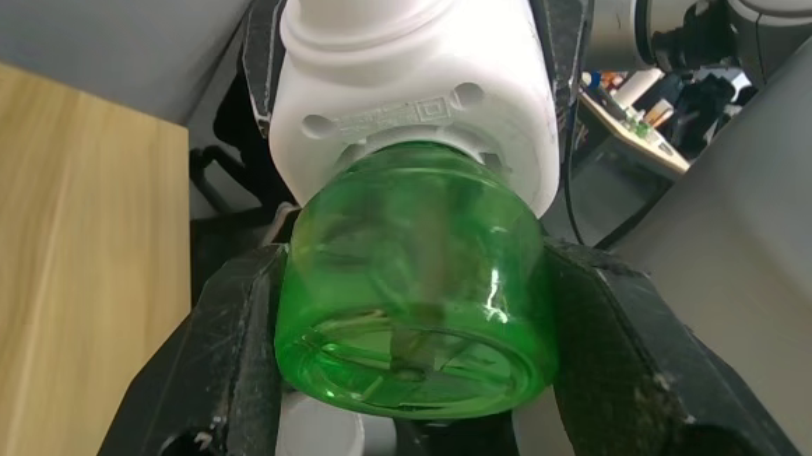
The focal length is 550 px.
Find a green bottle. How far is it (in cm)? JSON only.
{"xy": [415, 314], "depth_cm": 7.5}
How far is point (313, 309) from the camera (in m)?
0.080
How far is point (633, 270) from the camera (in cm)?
7.7
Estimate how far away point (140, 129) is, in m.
0.510
